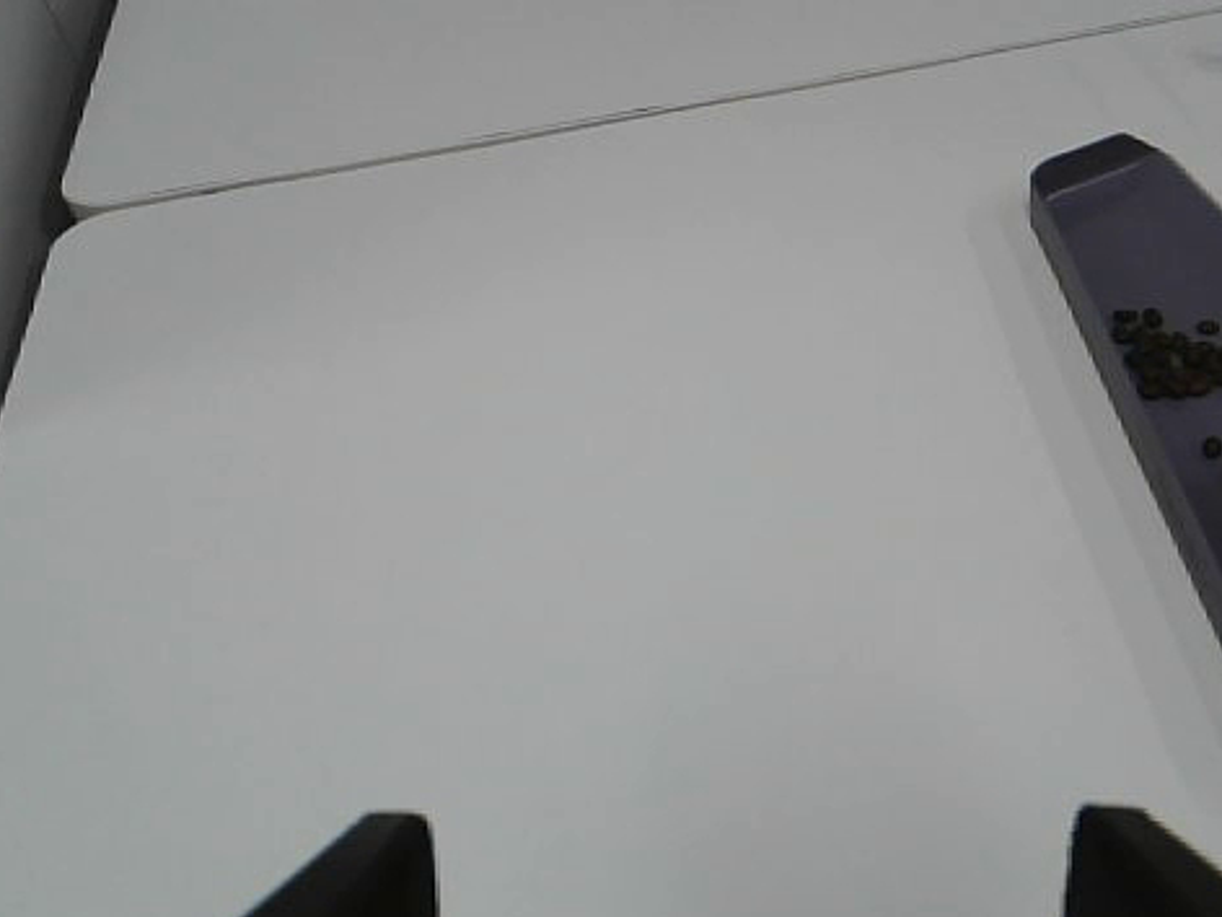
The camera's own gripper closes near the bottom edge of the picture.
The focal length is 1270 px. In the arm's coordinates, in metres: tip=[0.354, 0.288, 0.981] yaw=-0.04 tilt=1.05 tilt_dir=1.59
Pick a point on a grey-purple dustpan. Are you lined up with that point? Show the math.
Grey-purple dustpan: pixel (1220, 392)
Where the gripper would land, going straight down: below the image
Error right in the image ≈ 0.169 m
Error up in the image ≈ 0.322 m
Image right, in the arm's axes = (cos(yaw), sin(yaw)) = (cos(-0.04), sin(-0.04)) = (0.999, -0.040)
Image up, in the arm's axes = (-sin(yaw), cos(yaw)) = (0.040, 0.999)
Move = error right × image right + error up × image up = 0.169 × (0.999, -0.040) + 0.322 × (0.040, 0.999) = (0.182, 0.315) m
New position = tip + move = (0.354, 0.288) + (0.182, 0.315) = (0.536, 0.603) m
Distance to move = √(0.182² + 0.315²) = 0.364 m
Lined up (within 0.02 m)? 0.364 ≥ 0.02, so no
